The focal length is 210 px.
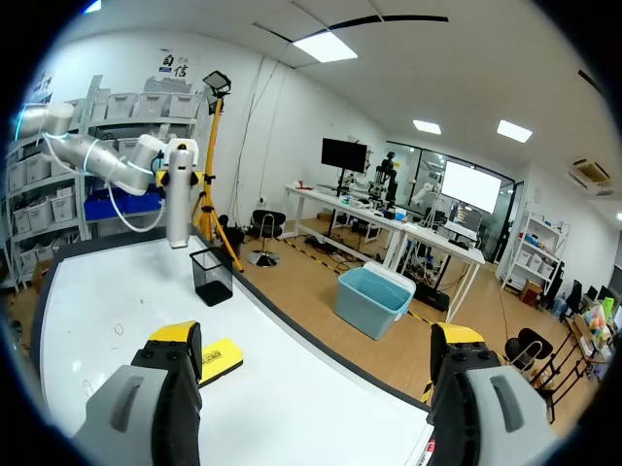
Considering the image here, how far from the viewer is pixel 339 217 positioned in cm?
416.9

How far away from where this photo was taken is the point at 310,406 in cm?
22.8

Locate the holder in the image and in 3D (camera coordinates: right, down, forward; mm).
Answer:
[211,275], at (-207, 74, 362)

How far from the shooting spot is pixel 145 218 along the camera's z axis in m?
1.486

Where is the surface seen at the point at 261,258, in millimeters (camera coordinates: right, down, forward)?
(-579, 223, 2129)

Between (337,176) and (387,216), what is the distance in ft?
8.247

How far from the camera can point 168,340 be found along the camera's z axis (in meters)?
0.062

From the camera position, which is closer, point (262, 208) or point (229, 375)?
point (229, 375)

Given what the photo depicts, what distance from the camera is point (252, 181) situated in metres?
2.734

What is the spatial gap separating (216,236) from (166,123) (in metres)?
1.350

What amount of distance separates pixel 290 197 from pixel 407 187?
358.5 centimetres

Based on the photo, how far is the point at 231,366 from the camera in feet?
0.811

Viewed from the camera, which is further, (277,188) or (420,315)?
(277,188)

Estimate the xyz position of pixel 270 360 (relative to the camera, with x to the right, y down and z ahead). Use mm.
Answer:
(-78, 210, 299)

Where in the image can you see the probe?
(177,194)

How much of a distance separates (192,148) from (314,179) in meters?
3.430

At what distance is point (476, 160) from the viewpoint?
3.921 m

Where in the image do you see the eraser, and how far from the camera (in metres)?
(222, 358), 0.249 metres

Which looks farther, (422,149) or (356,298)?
(422,149)

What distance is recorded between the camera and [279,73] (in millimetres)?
2283
